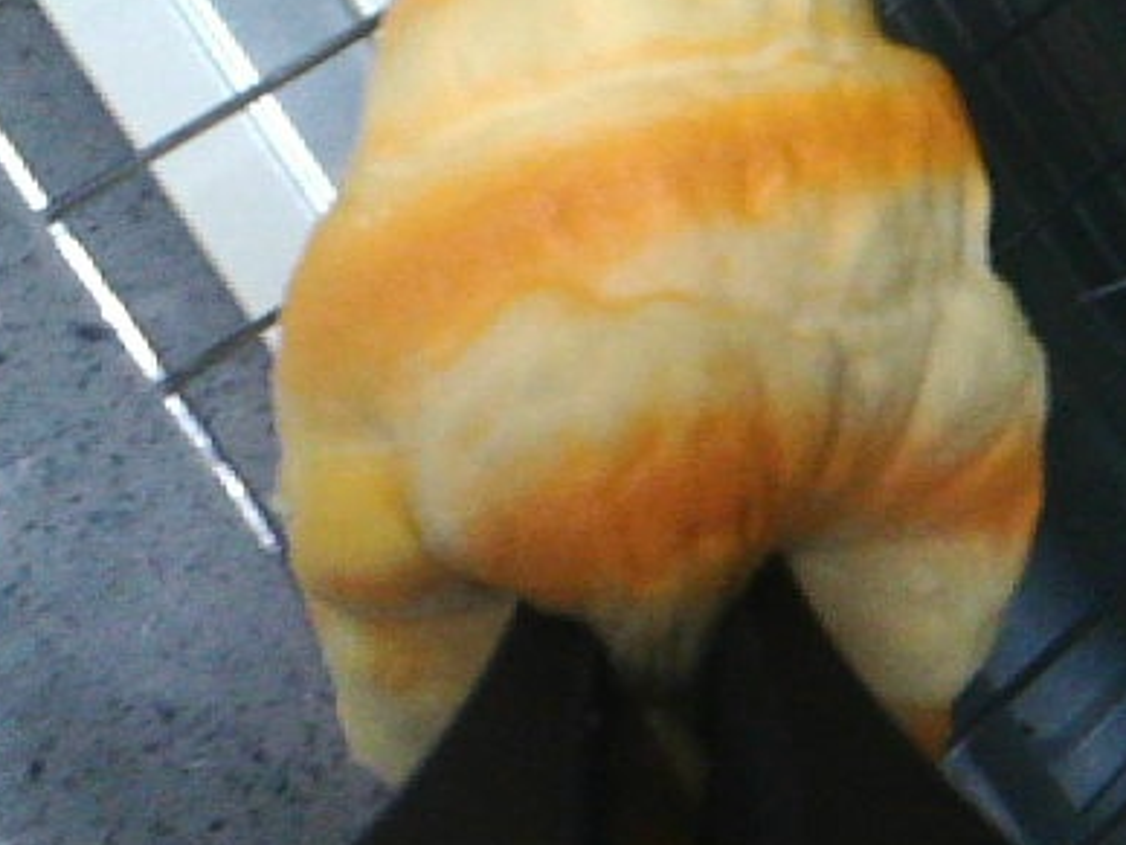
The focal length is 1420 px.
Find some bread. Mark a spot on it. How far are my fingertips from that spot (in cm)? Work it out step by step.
Where the fingertips would meet: at (672, 657), depth ≈ 11.7 cm
Bread: at (648, 317), depth ≈ 10.4 cm
Forward = object depth - fingertip depth = 10.4 - 11.7 = -1.3 cm
Right of the fingertips ≈ -0.2 cm
Down from the fingertips ≈ -2.8 cm
Straight-line distance = √(forward² + right² + down²) = √((-1.3)² + (-0.2)² + (-2.8)²) = 3.1 cm
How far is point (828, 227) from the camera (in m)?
0.112
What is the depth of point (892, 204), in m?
0.115
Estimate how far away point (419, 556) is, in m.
0.106
